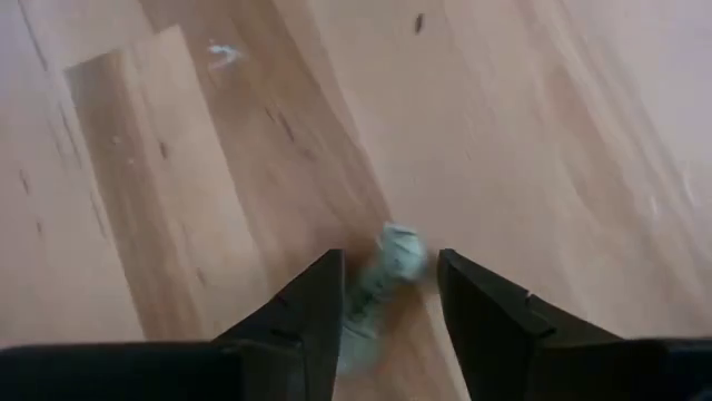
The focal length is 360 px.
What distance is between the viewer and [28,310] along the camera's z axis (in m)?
0.12

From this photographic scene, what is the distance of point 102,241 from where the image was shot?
0.12 m

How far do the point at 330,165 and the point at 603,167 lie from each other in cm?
8.4

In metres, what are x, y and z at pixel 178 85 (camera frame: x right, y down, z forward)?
(-0.061, -0.039, 0.120)

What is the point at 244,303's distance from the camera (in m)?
0.11

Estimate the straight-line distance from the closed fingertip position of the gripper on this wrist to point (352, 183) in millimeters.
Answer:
28

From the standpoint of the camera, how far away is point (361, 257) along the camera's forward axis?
0.11 meters

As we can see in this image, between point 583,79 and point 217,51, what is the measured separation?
0.388 ft

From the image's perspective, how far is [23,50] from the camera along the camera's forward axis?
0.12 m

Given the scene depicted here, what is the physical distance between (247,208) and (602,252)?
0.359ft

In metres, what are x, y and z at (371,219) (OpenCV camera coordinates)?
(0.003, 0.006, 0.112)

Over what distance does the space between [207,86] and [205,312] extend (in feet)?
0.24

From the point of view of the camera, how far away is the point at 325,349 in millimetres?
77

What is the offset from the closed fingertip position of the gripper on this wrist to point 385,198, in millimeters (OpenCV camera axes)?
(-3, -19, 3)

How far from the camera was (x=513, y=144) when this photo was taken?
111mm

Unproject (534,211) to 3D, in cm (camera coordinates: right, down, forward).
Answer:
(5.3, 0.3, 10.9)

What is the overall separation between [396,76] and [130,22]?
9.4 centimetres

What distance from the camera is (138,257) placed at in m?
0.12

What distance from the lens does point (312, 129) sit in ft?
0.38

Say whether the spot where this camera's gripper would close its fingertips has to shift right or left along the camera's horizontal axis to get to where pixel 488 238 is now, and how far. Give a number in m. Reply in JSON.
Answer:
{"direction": "right", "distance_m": 0.028}

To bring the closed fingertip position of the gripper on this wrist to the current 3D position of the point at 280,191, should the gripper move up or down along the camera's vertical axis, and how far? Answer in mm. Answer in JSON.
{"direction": "up", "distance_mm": 22}
